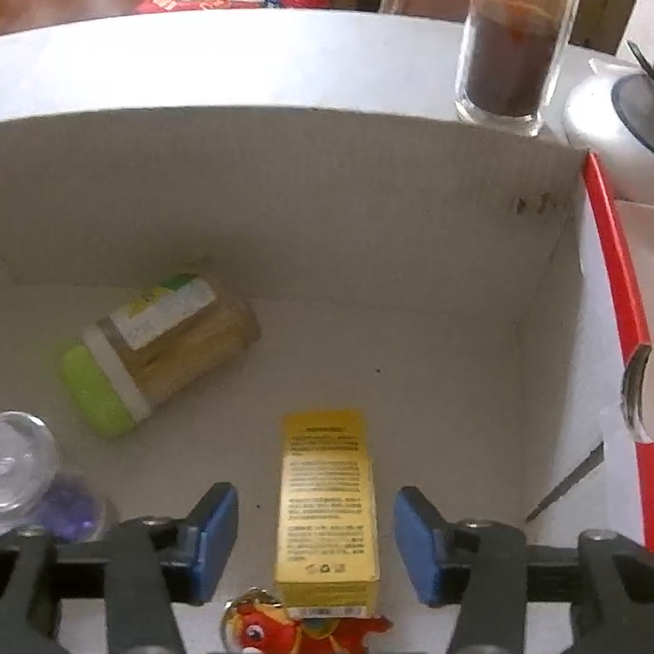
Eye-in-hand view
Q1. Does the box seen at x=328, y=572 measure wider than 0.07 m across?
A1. no

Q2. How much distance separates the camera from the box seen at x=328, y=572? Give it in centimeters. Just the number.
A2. 16.3

